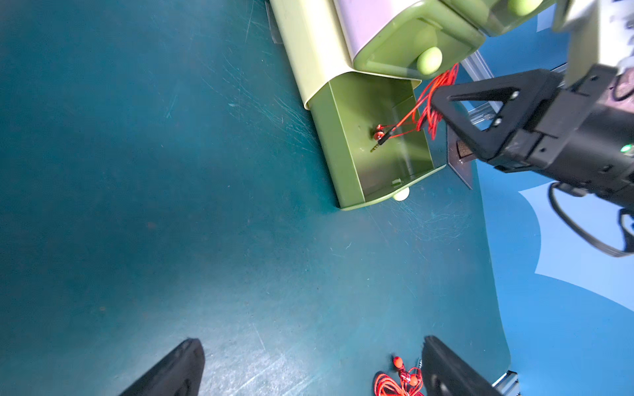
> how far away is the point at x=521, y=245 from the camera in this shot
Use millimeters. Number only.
594
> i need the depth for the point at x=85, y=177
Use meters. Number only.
0.142
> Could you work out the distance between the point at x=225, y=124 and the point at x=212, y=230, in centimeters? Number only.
9.1
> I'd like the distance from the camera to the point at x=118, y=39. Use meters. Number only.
0.163
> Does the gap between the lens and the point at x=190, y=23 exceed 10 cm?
Yes
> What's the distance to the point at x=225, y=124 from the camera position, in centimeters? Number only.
20.3
